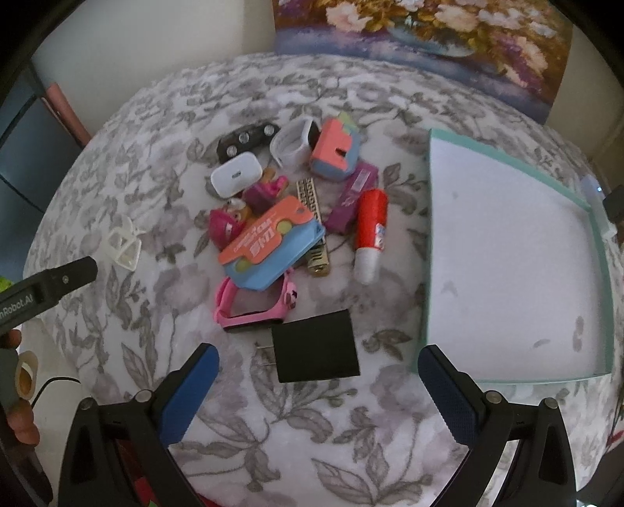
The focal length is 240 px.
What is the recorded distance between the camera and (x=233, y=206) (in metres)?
0.172

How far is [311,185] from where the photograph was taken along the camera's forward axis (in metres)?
0.185

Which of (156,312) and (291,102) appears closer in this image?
(156,312)

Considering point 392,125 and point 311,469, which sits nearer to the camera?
point 311,469

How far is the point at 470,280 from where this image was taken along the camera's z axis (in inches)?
6.56

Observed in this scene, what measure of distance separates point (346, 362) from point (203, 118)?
1.197ft

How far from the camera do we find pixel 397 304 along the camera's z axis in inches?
6.66

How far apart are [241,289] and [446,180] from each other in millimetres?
215

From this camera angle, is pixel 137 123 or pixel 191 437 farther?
pixel 137 123

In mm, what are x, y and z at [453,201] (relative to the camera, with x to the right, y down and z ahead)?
(129, -69, 191)

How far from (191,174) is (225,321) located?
0.185 meters

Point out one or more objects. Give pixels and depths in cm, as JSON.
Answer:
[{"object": "purple box", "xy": [353, 197], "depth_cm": 18.9}, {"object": "orange-and-blue toy", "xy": [273, 244], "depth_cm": 15.1}, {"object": "black plug adapter", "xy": [315, 347], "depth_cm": 13.7}, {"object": "black toy car", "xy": [247, 142], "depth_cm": 20.5}, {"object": "red-and-white tube", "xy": [369, 236], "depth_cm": 16.6}, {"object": "white charger", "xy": [236, 174], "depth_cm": 17.9}]

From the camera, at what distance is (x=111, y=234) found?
192mm

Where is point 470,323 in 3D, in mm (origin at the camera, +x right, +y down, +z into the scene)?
(120, 38, 157)

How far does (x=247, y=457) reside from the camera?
0.137m

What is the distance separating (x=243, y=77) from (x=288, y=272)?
0.403m

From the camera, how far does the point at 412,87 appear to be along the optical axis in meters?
0.266

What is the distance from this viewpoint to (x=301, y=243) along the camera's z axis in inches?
6.00
